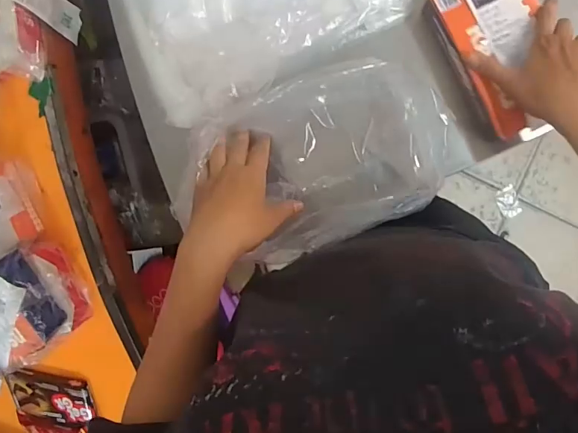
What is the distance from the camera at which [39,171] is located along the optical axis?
568mm

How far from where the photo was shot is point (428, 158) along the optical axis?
42.9 centimetres

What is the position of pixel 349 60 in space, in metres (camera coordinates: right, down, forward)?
(0.061, -0.159, 0.448)

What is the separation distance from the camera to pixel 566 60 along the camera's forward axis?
34.5cm

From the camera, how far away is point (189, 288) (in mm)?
385

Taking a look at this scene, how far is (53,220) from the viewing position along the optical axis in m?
0.580

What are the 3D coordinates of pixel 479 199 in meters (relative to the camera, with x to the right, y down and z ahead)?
(0.544, -0.039, 1.244)

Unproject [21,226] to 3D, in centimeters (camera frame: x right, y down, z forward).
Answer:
(-36.3, 3.1, 54.6)

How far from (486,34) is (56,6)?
0.569m

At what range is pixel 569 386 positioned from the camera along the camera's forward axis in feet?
0.555

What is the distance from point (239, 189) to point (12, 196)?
342mm

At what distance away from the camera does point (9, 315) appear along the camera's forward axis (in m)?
0.472

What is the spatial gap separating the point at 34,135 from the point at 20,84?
0.246ft

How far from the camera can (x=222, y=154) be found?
46.0cm

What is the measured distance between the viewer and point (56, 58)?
1.882 feet
